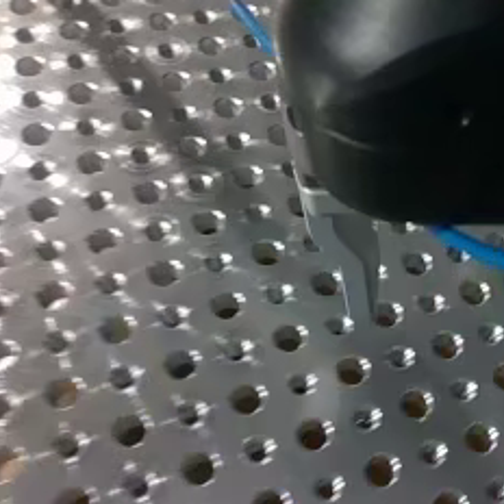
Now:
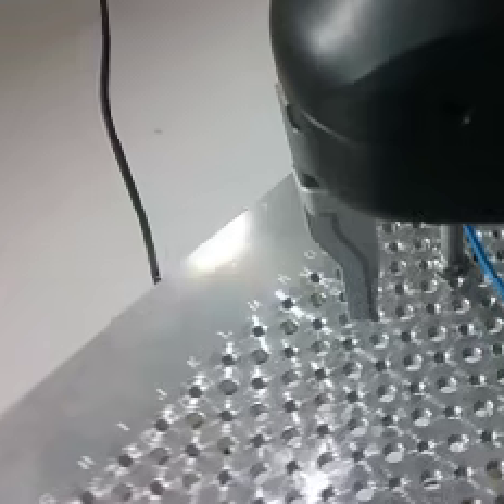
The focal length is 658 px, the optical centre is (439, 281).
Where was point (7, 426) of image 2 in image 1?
out of view
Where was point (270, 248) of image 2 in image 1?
out of view
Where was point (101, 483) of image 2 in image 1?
out of view
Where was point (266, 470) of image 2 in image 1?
out of view
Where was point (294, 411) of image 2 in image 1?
out of view
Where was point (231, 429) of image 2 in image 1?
out of view
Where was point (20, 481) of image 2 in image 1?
out of view
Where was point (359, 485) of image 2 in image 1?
out of view
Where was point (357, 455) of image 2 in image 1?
out of view
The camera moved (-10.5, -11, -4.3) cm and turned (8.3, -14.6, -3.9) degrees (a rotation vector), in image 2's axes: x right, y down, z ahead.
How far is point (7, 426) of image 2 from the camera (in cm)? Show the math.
Match in image 1: out of view, so can't triangulate
Depth by eye ≈ 29.4 cm
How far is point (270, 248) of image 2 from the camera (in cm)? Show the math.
Match in image 1: out of view, so can't triangulate
Depth by eye ≈ 35.1 cm
